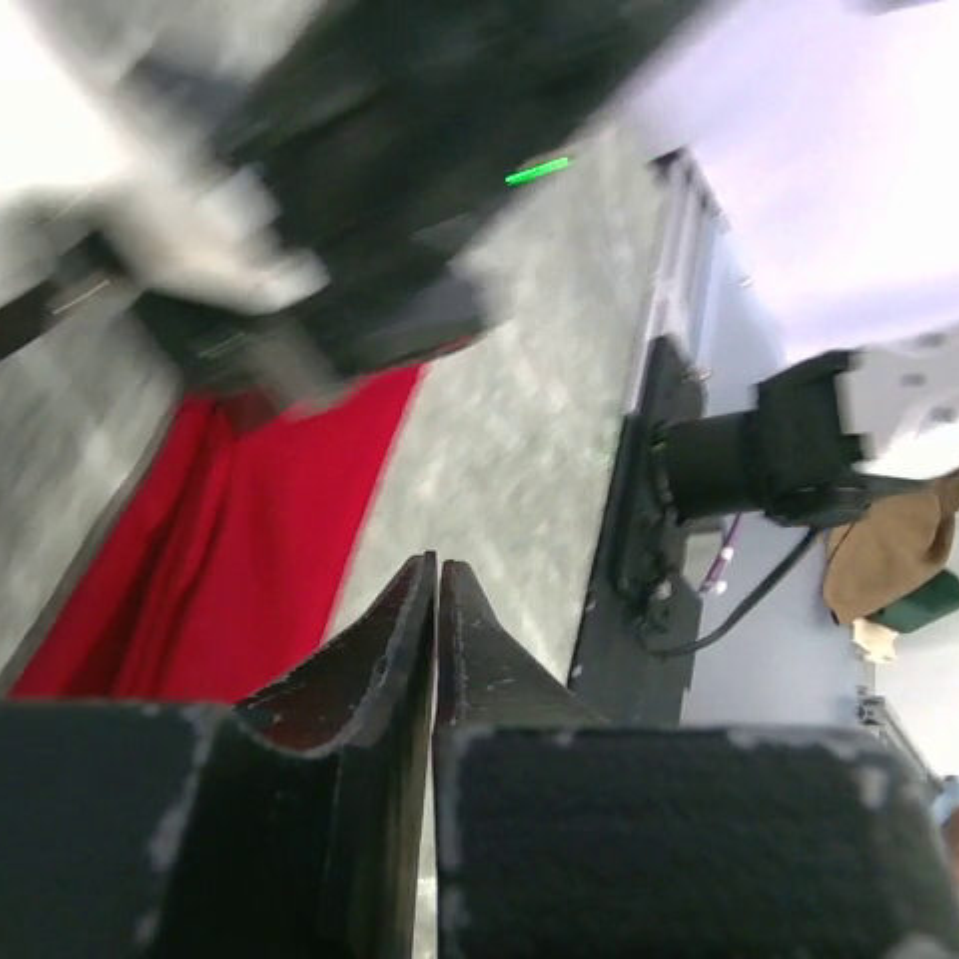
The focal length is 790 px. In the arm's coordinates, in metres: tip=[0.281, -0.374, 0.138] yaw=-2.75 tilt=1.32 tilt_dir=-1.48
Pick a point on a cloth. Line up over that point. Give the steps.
Cloth: pixel (206, 594)
Spot straight below the gripper: (137, 621)
Error right in the image ≈ 0.019 m
Error up in the image ≈ 0.010 m
Image right, in the arm's axes = (cos(yaw), sin(yaw)) = (cos(-2.75), sin(-2.75)) = (-0.924, -0.382)
Image up, in the arm's axes = (-sin(yaw), cos(yaw)) = (0.382, -0.924)
Move = error right × image right + error up × image up = 0.019 × (-0.924, -0.382) + 0.010 × (0.382, -0.924) = (-0.014, -0.016) m
Target = tip + move = (0.281, -0.374) + (-0.014, -0.016) = (0.267, -0.390) m
Distance to move = √((-0.014)² + (-0.016)²) = 0.021 m
Lined up before the move (within 0.02 m)? 0.021 ≥ 0.02, so no
